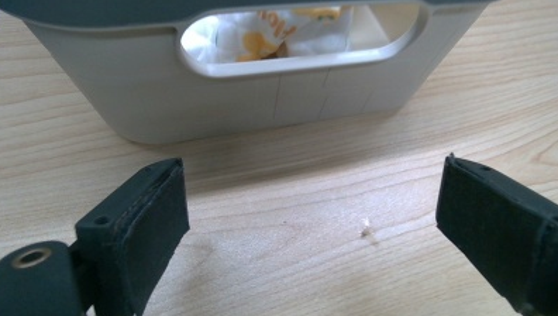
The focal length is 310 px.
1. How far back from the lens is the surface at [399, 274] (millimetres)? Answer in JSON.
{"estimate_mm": 133}
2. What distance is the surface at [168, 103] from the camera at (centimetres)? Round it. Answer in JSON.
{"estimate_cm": 12}
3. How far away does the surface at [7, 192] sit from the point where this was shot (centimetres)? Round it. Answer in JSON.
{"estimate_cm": 13}
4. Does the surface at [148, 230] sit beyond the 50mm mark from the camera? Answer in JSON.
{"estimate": true}
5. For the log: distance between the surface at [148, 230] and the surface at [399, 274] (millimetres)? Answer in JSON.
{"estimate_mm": 108}
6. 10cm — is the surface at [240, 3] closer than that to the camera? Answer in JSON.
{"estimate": true}
